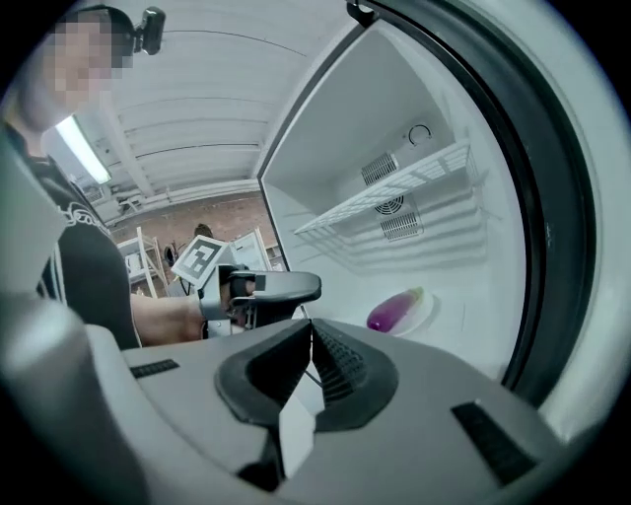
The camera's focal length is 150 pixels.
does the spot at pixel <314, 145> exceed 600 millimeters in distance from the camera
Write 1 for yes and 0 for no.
0
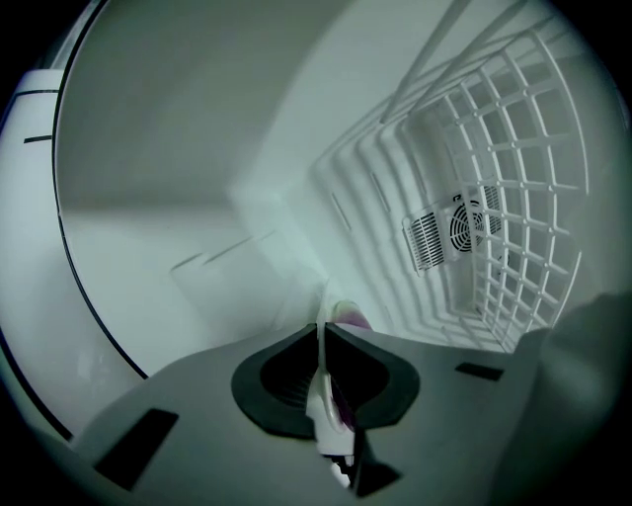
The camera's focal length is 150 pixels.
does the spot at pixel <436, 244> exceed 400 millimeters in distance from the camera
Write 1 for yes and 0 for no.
0
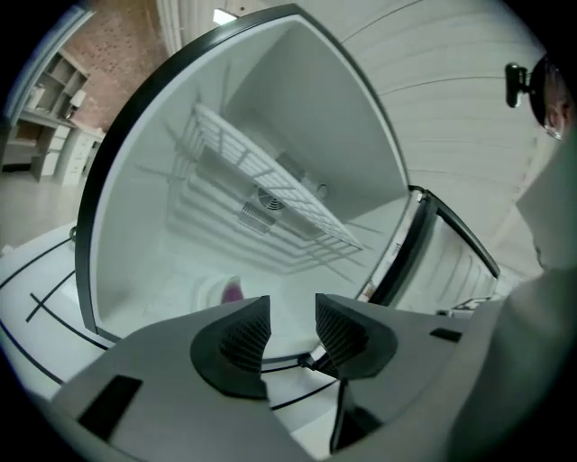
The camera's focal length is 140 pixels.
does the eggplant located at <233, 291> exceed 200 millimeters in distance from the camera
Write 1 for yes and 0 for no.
1
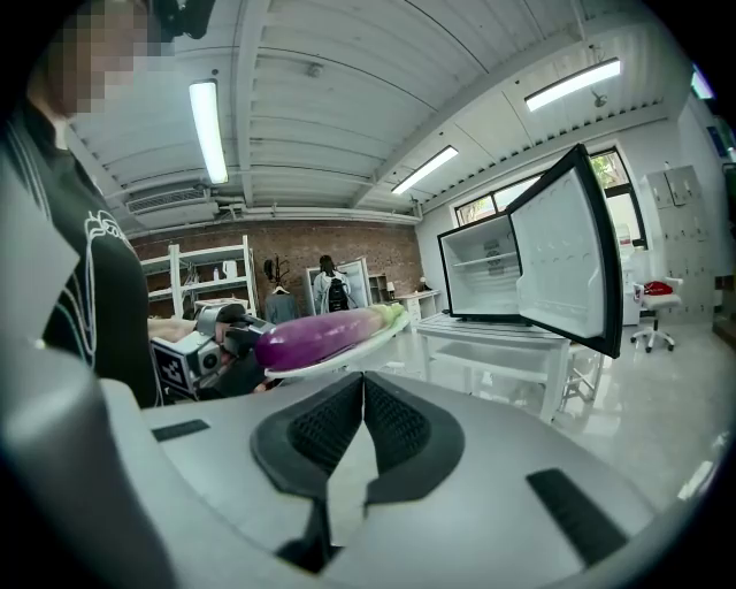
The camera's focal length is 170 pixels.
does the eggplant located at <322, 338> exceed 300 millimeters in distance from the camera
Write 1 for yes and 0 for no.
0
